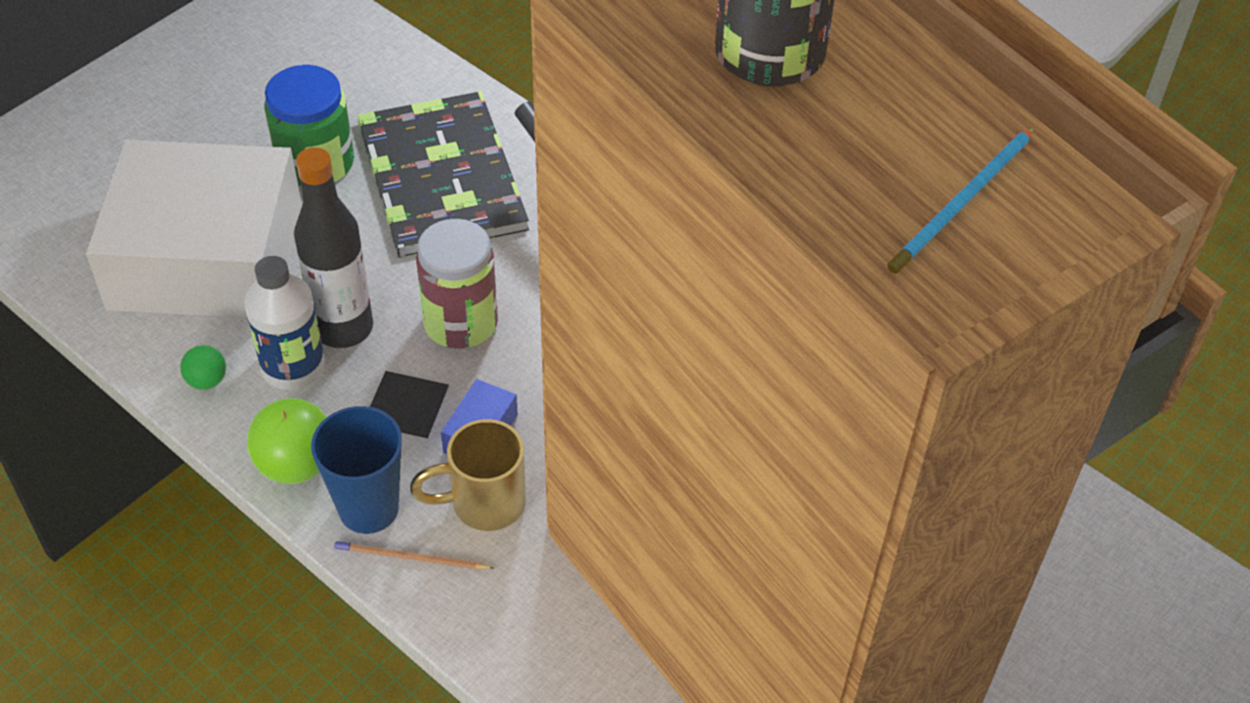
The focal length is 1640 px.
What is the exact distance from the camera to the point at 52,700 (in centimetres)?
218.7

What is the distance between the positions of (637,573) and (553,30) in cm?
50.5

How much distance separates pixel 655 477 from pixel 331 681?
1150mm

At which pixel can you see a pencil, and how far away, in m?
(410, 556), 1.460 m

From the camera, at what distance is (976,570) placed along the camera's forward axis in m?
1.070

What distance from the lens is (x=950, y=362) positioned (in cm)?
82.7

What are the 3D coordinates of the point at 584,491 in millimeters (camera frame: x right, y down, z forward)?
(-33, 115, 1348)

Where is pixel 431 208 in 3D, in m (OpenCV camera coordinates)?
(-0.202, -0.149, 1.711)

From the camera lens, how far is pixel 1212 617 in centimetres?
144.6

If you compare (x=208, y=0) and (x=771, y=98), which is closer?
(x=771, y=98)

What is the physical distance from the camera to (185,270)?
5.189 ft

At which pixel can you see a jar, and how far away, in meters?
(457, 283), 1.536 meters

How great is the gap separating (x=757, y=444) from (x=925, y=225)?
0.683 feet

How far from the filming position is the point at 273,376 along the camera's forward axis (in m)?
1.567

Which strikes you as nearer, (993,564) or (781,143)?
(781,143)

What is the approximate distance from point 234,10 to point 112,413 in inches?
24.62

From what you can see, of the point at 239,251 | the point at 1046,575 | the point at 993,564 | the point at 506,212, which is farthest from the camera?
the point at 506,212

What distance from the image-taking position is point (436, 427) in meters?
1.556

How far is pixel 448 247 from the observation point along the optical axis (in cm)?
154.1
